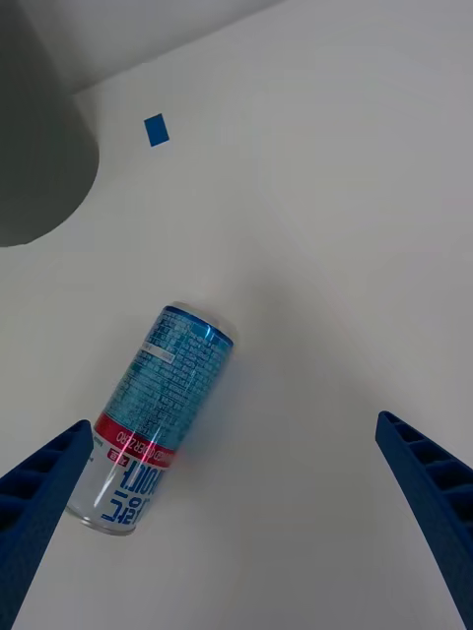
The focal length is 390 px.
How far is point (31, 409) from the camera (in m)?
0.294
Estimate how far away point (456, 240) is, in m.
0.275
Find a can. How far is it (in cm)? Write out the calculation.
Location: (159, 418)
Edges: (110, 397), (184, 438)
Size in pixels = sqrt((184 - 110)^2 + (438 - 397)^2) = 85 px
True size: about 5.1 cm
Depth = focal length * true size / size in pixels = 390 * 5.1 / 85 = 23.4 cm
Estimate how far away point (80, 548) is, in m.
0.251
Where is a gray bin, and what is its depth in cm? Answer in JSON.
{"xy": [33, 149], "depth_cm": 29.1}
